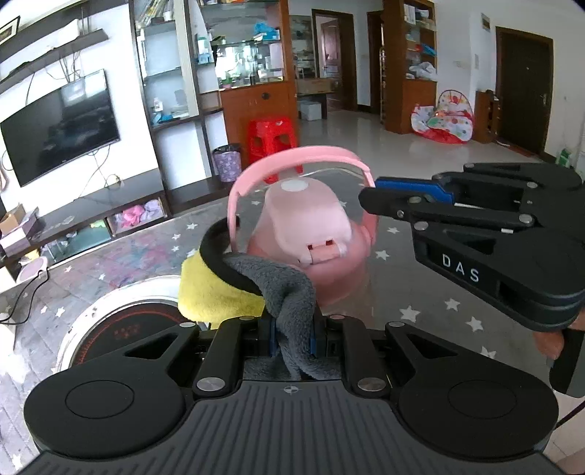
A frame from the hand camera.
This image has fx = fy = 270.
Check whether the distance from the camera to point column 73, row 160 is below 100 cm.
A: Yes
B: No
B

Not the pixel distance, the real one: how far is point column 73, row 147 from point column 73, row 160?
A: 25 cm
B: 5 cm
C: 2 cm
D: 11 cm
D

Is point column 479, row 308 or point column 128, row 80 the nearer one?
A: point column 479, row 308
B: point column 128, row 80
A

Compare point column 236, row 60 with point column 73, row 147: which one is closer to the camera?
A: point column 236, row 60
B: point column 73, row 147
B

